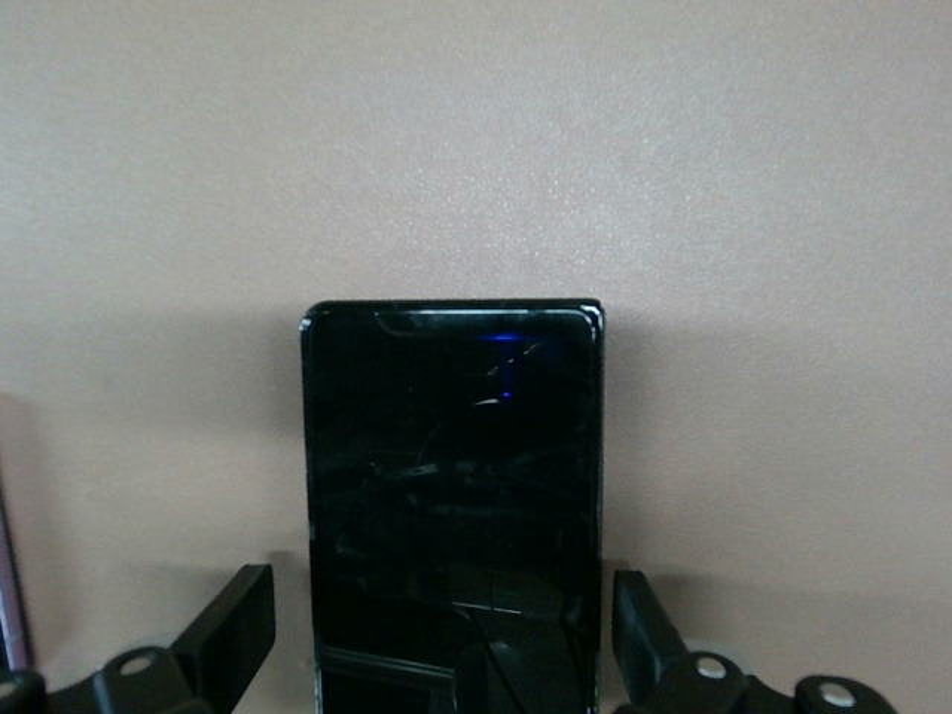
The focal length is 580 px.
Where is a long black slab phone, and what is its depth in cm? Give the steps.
Pixel: (454, 506)
Opposite edges: (308, 506), (601, 506)
Size in pixels = 601 - 308 = 293 px
Physical size ~ 7.0 cm
Depth = focal length * physical size / size in pixels = 580 * 7.0 / 293 = 13.9 cm
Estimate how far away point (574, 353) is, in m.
0.128
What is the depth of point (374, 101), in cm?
13.6
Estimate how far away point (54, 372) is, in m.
0.149
